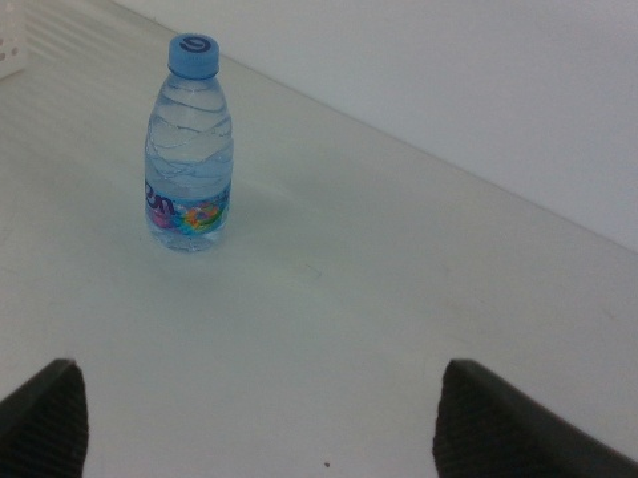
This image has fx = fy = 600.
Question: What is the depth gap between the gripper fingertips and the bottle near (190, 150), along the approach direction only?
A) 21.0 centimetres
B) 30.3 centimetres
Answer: B) 30.3 centimetres

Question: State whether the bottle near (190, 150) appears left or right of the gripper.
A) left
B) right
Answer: A) left

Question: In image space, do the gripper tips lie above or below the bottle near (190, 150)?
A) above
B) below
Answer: B) below

